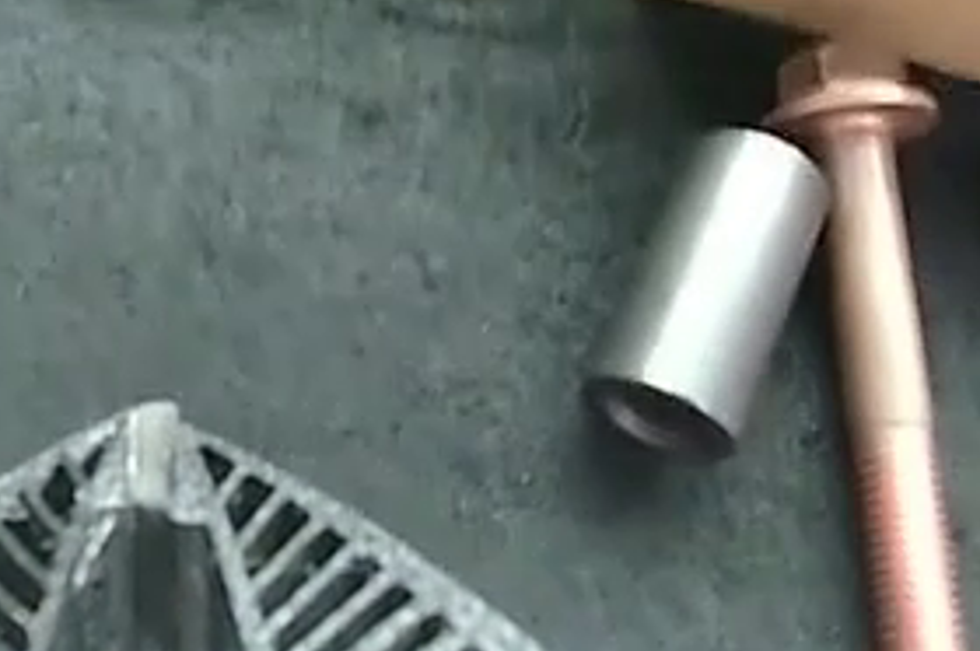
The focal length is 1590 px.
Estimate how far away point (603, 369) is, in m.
0.177
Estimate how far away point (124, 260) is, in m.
0.187
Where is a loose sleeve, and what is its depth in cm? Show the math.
Location: (712, 295)
Edges: (648, 446), (772, 134)
Size in the image = √((772 - 648)² + (446 - 134)²) = 336 px
Physical size ≈ 3.9 cm
Distance from the camera = focal length × physical size / size in the image = 1590 × 3.9 / 336 = 18.5 cm
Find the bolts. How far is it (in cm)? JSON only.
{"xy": [894, 393], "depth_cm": 18.2}
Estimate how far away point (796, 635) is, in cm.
17.8
